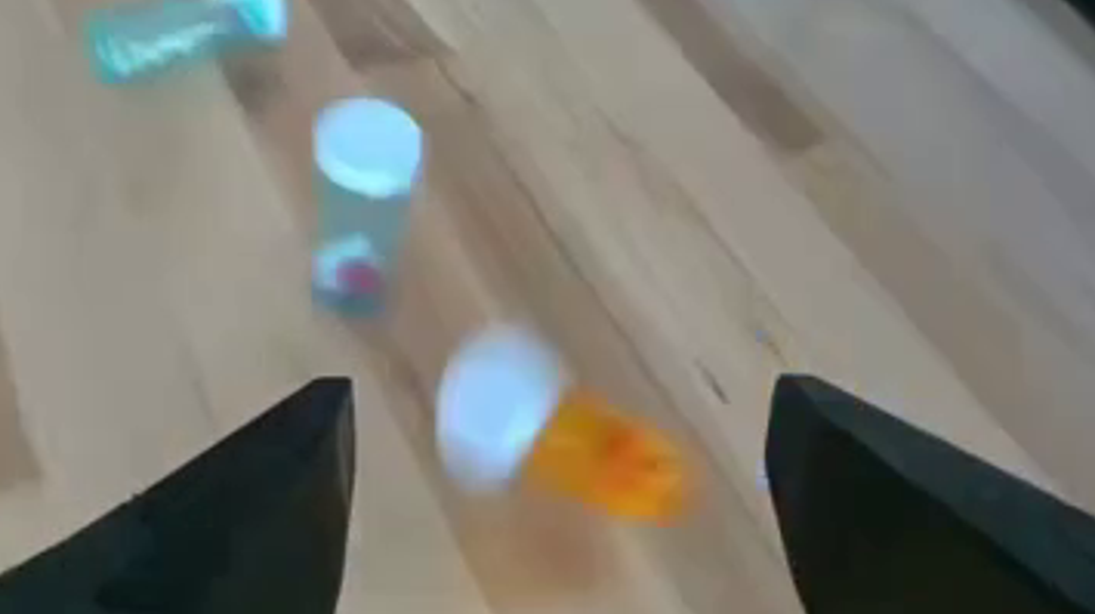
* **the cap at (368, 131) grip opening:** 0.026 m
